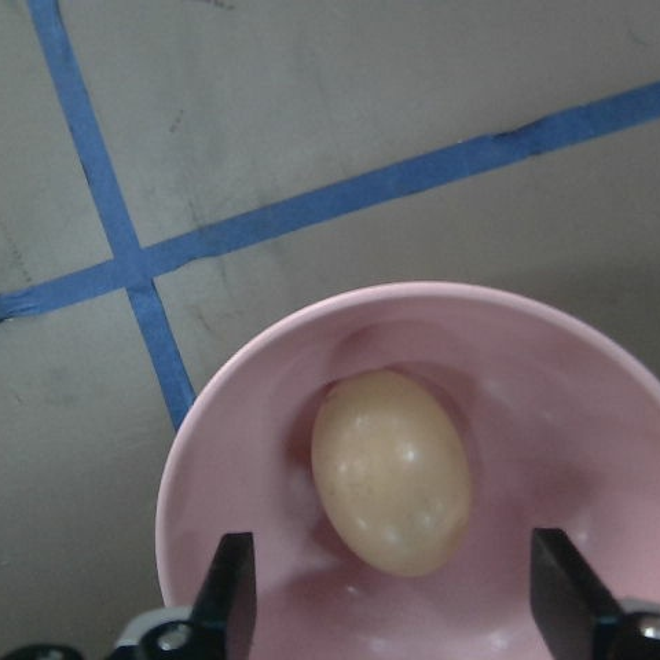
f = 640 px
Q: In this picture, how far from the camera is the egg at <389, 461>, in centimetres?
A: 17.0 cm
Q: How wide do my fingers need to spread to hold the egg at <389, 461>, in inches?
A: 1.7 in
